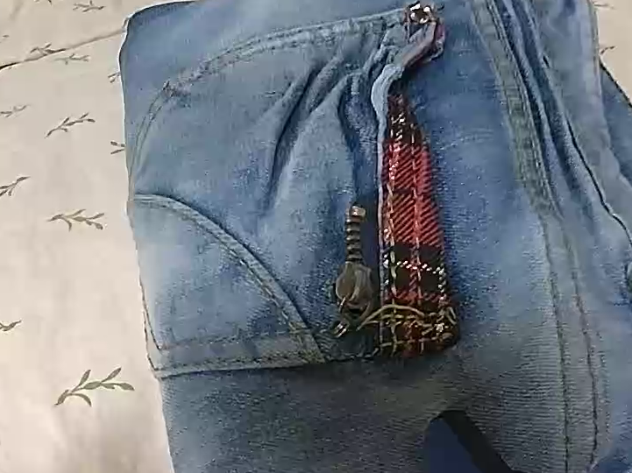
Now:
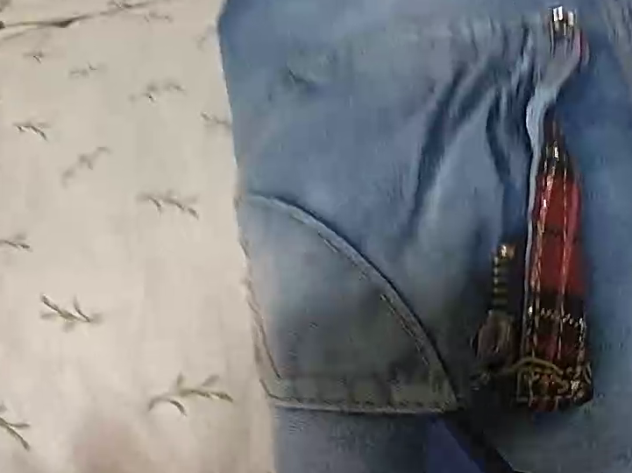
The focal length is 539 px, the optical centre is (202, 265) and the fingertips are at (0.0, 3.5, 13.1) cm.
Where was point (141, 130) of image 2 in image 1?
[56, 159]
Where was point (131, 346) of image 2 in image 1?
[43, 348]
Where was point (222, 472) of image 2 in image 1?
[128, 457]
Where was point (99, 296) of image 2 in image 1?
[16, 307]
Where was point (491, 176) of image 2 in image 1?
[342, 149]
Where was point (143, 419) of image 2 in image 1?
[54, 413]
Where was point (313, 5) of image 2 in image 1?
[194, 26]
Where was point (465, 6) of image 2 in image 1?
[329, 10]
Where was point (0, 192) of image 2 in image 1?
out of view
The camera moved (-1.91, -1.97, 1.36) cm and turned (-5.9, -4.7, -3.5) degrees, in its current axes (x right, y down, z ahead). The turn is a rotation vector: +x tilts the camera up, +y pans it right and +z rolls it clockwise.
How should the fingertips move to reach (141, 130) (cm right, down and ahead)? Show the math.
In image 1: (56, 159)
Lens distortion: small
Corrected for the turn = (56, 159) rotated by (5.9, 4.7, 3.5) degrees = (108, 95)
Parallax in y = 95 - 130 = -35 px
Pixels from centre = 95 - 265 = -170 px
Depth = (focal length × move down - pixels from centre × move ahead) / parallax = (539 × (-1.97) - (-170) × 1.36) / (-35) = (-1061.83 - (-231.2)) / (-35) = -830.63 / (-35) = 23.7 cm
Right of the camera ≈ -2.7 cm
Down from the camera ≈ -6.1 cm
From the fingertips = (right, down, depth) - fingertips = (-2.7, -6.1, 23.7) - (0.0, 3.5, 13.1) = (-2.7, -9.6, 10.6) cm
Is that point where the fingertips would close? no
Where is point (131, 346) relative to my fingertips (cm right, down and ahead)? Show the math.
In image 1: (43, 348)
Lens distortion: small
Corrected for the turn = (43, 348) rotated by (5.9, 4.7, 3.5) degrees = (88, 283)
Parallax in y = 283 - 346 = -63 px
Pixels from centre = 283 - 265 = 18 px
Depth = (focal length × move down - pixels from centre × move ahead) / parallax = (539 × (-1.97) - 18 × 1.36) / (-63) = (-1061.83 - 24.48) / (-63) = -1086.31 / (-63) = 17.2 cm
Right of the camera = (x - centre x) × depth / focal length = (131 - 202) × 17.2 / 539 = -2.3 cm
Down from the camera = (y - centre y) × depth / focal length = (346 - 265) × 17.2 / 539 = 2.6 cm
From the fingertips = (right, down, depth) - fingertips = (-2.3, 2.6, 17.2) - (0.0, 3.5, 13.1) = (-2.3, -0.9, 4.1) cm
Is that point where the fingertips would close? no
